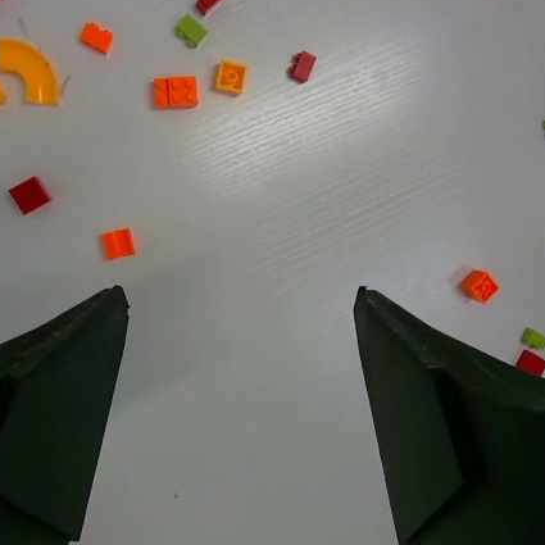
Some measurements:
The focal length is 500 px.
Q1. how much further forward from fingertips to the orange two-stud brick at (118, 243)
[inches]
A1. 4.1

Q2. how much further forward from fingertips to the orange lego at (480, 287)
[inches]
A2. 4.4

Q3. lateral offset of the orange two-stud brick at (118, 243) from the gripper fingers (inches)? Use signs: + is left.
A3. 3.0

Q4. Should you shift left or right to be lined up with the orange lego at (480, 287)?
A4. right

